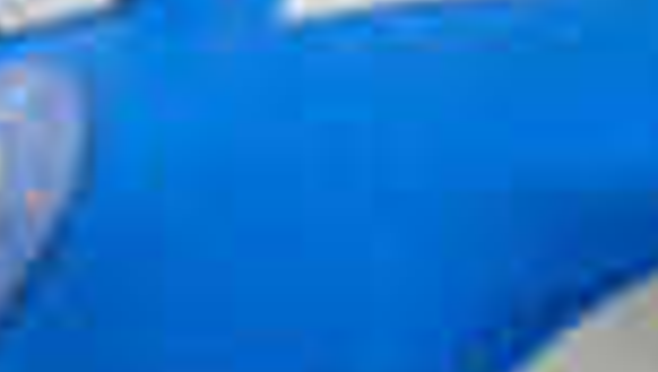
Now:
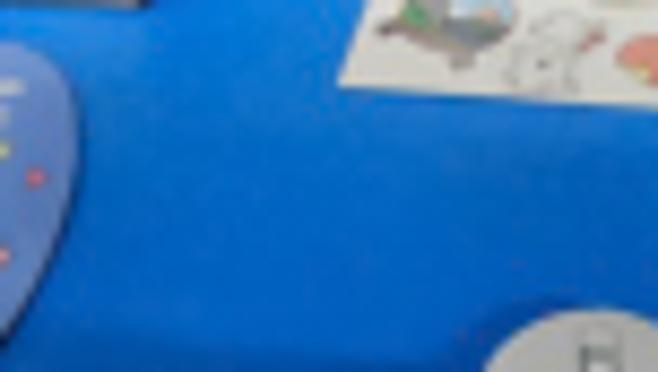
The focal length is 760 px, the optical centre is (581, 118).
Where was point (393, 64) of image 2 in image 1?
out of view
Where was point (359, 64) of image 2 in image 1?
[293, 4]
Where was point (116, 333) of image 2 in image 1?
[134, 220]
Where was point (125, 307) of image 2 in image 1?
[139, 201]
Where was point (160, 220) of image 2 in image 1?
[158, 139]
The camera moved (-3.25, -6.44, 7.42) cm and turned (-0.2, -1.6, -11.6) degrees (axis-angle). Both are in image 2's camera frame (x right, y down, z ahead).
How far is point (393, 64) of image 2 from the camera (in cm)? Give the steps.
Same point in image 1: out of view, so can't triangulate
Depth ≈ 29.4 cm
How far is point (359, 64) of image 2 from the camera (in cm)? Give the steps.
Same point in image 1: (293, 4)
Lens distortion: too large to triangulate
Depth ≈ 29.3 cm
